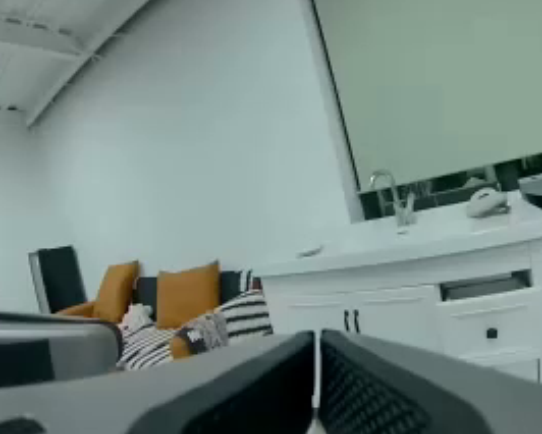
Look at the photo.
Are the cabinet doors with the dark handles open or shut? The cabinet doors are shut.
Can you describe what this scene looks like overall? It is a tilted view of a bright room with tall pale walls. On the right is a white vanity with a faucet and a large mirror, and on the left is a seating area with cushions and striped fabric. Dark gripper fingers fill part of the bottom edge.
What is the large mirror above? The large mirror is above the white counter with the faucet.
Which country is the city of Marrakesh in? Marrakesh is in Morocco.
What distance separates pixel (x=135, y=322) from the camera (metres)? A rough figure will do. 1.9 m.
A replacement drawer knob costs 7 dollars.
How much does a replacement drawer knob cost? A replacement drawer knob costs 7 dollars.
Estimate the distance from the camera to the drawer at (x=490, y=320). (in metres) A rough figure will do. 0.6 m.
